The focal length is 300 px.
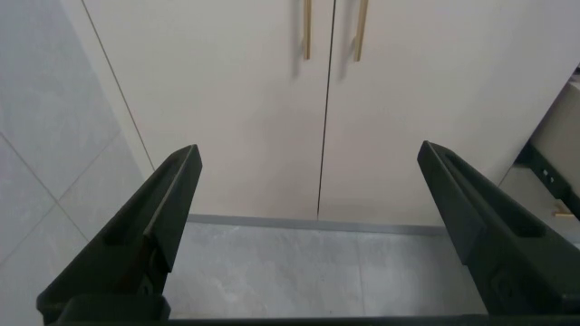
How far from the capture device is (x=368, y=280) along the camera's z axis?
2.677 feet

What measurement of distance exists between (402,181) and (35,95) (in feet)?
2.378

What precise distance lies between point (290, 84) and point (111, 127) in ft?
1.273

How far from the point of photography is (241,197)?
796 millimetres

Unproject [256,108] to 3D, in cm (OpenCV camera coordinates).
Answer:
(-6.3, -11.4, 60.4)

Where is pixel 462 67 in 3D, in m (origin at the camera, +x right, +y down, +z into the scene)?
(0.306, -0.169, 0.515)

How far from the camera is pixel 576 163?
509mm

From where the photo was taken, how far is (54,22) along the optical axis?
1.566 ft

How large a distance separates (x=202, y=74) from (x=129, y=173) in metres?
0.314

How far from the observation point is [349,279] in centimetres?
82.1

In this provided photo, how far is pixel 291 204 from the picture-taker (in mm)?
803

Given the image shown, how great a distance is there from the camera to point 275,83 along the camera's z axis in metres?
0.564

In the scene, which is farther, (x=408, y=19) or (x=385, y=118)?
(x=385, y=118)

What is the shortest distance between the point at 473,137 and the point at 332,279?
504 millimetres

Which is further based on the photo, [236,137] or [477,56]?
[236,137]

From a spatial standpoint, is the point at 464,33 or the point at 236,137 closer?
the point at 464,33

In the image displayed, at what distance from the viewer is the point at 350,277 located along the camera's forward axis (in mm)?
823
